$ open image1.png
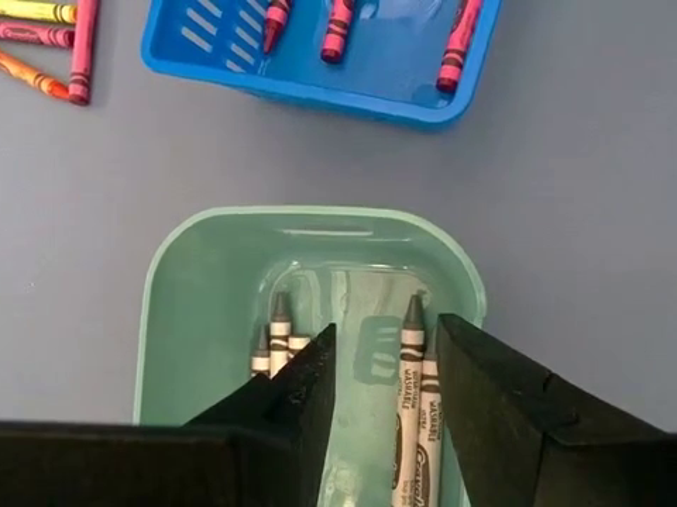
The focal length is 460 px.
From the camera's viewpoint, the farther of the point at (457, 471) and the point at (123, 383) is the point at (123, 383).
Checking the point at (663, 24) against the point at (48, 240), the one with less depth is the point at (663, 24).
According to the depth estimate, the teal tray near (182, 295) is 154mm from the camera.
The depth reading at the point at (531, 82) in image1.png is 171mm.
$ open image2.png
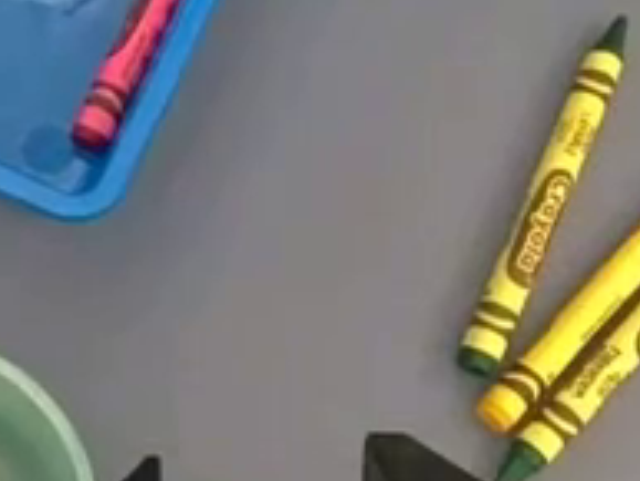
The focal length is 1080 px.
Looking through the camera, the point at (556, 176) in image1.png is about 166mm away.
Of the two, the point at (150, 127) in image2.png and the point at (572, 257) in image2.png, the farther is the point at (572, 257) in image2.png.
